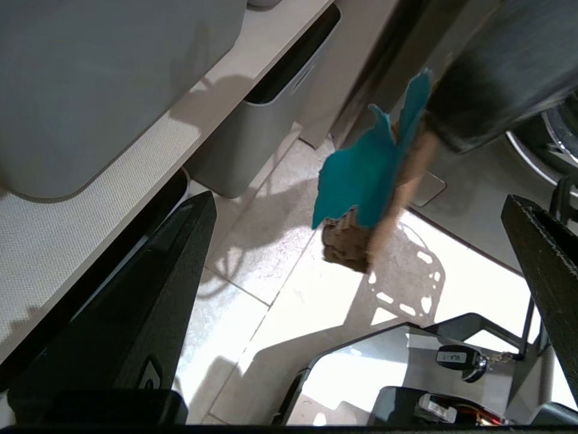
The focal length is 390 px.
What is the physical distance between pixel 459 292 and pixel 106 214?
0.773 metres

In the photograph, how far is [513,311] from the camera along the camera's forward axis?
0.869 m

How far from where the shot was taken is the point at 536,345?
331 mm

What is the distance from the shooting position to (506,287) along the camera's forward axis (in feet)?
2.921

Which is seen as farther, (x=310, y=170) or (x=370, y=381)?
(x=310, y=170)

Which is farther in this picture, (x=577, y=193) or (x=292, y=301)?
(x=292, y=301)

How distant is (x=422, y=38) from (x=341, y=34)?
0.428 ft

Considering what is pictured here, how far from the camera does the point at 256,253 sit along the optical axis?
0.781 metres

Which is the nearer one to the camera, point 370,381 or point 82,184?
point 82,184

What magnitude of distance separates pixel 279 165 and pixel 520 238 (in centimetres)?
78.7

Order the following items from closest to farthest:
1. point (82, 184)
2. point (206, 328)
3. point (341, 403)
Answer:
1. point (82, 184)
2. point (341, 403)
3. point (206, 328)

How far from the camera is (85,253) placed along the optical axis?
285 mm

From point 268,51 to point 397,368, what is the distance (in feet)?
1.323

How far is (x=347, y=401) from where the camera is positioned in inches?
18.10

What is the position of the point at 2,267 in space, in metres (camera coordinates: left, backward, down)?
(0.182, -0.269, 0.032)

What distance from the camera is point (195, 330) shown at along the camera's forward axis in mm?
703

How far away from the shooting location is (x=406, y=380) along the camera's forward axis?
1.600 feet

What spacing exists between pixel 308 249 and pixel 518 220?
0.702 meters

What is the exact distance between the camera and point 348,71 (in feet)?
2.259

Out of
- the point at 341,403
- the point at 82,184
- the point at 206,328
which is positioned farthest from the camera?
the point at 206,328

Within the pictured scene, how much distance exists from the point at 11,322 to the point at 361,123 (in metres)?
0.673

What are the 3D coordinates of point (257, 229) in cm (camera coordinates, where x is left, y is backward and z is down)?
(6.0, -80.3, 2.5)

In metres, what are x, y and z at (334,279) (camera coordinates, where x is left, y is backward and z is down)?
(-0.093, -0.789, 0.127)
